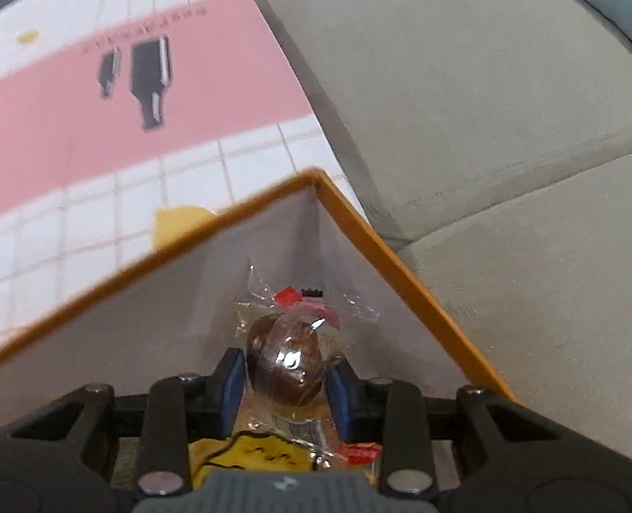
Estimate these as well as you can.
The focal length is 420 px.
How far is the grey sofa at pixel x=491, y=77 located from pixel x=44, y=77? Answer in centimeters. 48.5 cm.
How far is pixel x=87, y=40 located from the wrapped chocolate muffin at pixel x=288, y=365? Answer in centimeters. 51.3 cm.
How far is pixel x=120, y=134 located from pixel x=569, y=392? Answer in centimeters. 38.0 cm.
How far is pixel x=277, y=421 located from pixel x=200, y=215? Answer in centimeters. 17.6 cm.
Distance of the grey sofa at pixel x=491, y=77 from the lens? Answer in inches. 13.2 in.
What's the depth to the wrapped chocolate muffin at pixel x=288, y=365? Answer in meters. 0.123 m.
